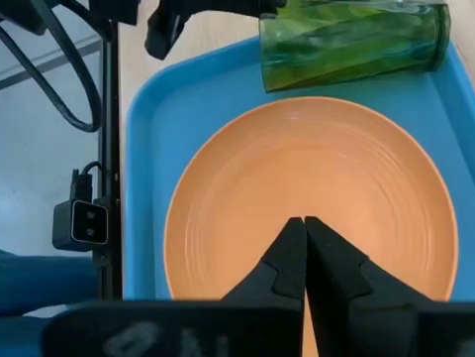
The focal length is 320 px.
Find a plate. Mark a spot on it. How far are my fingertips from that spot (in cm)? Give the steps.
Where the fingertips would meet: pixel (305, 234), depth ≈ 10.9 cm
Plate: pixel (311, 157), depth ≈ 31.9 cm
Ahead = object depth - fingertip depth = 31.9 - 10.9 = 21.0 cm
Right of the fingertips ≈ 2.6 cm
Down from the fingertips ≈ -4.0 cm
Distance = sqrt(ahead^2 + right^2 + down^2) = sqrt(21.0^2 + 2.6^2 + (-4.0)^2) = 21.5 cm
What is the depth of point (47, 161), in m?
1.670
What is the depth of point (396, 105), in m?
0.315
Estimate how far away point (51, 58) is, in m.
1.899
